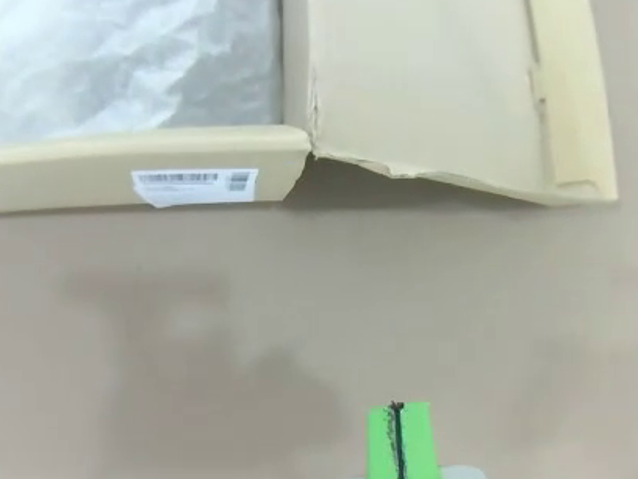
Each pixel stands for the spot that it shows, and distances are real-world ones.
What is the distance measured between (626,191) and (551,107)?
8.7 cm

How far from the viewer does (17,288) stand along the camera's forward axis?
28.4cm

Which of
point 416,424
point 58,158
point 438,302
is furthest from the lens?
point 438,302

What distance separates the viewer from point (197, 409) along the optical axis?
297 millimetres

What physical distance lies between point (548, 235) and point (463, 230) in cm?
6.2

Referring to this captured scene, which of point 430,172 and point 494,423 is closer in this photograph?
point 430,172

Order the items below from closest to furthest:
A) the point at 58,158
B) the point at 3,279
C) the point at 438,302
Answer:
1. the point at 58,158
2. the point at 3,279
3. the point at 438,302

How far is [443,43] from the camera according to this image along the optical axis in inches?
10.35

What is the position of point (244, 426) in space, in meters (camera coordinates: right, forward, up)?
(-0.041, 0.301, -0.103)

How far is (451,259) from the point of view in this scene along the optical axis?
1.095 feet

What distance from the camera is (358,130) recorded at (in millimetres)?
207

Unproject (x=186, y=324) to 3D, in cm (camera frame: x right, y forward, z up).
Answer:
(-7.2, 30.1, -4.6)

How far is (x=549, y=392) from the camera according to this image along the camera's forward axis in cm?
33.9

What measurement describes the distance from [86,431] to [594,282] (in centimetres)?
33.3

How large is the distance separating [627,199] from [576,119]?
0.264 feet

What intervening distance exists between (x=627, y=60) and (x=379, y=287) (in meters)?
0.271

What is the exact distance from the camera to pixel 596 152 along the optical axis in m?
0.324

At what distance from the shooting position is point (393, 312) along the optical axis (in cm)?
32.4

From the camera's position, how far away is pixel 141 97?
22.4cm

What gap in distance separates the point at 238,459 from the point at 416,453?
0.200m

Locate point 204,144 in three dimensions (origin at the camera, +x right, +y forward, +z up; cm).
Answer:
(-3.9, 18.9, 3.3)

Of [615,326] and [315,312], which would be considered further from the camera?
[615,326]
